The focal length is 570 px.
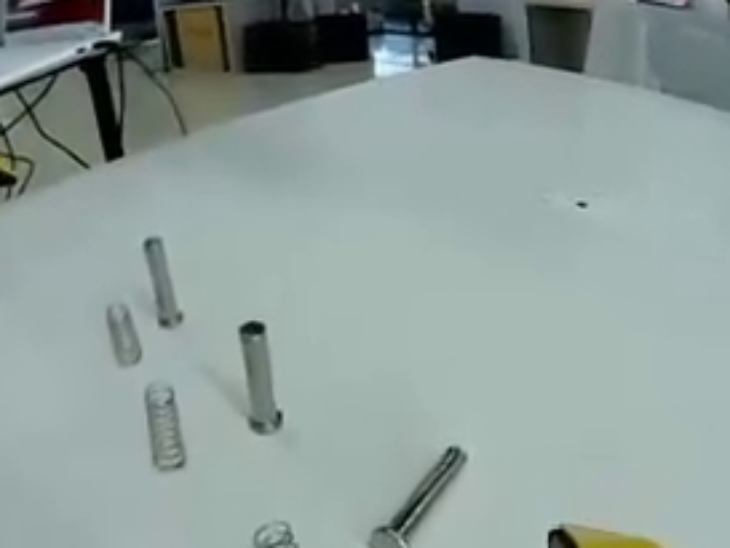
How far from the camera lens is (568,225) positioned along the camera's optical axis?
1.727 ft

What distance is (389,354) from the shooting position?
1.124 feet

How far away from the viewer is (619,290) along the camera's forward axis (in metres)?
0.416

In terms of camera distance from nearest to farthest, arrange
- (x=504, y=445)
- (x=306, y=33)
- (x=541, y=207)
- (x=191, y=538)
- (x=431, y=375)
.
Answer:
(x=191, y=538) < (x=504, y=445) < (x=431, y=375) < (x=541, y=207) < (x=306, y=33)

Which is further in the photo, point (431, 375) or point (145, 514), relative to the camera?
point (431, 375)

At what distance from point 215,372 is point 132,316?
9.8 cm

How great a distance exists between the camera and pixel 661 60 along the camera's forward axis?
0.999 m

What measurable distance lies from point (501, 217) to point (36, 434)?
0.437 meters

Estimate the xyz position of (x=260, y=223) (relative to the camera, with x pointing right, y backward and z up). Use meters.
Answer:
(-0.096, -0.523, 0.048)

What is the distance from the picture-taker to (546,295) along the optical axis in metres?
0.408

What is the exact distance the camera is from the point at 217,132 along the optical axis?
841 millimetres

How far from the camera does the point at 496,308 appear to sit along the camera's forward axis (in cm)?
38.9

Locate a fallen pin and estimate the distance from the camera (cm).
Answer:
(418,498), 23.7 cm

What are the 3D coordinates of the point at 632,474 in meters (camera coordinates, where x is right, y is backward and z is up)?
(0.140, -0.252, -0.094)

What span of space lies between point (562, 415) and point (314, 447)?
0.137 metres

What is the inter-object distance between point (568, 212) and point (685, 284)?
15.9 centimetres

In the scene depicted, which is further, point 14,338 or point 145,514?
point 14,338

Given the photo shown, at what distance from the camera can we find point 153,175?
66.9 cm
